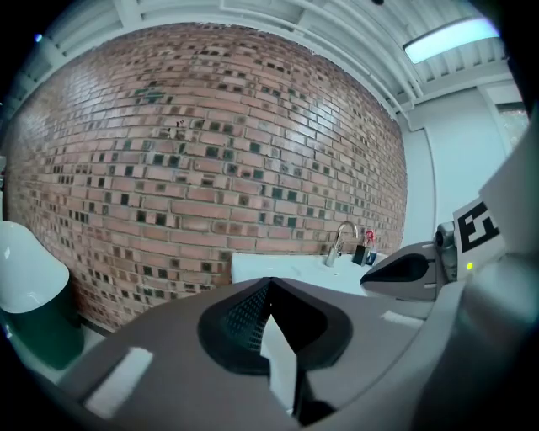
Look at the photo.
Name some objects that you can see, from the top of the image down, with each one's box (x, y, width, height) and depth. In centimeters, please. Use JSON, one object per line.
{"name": "chrome faucet", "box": [325, 221, 33, 46], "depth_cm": 60.8}
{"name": "white sink", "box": [232, 253, 139, 42], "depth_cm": 54.6}

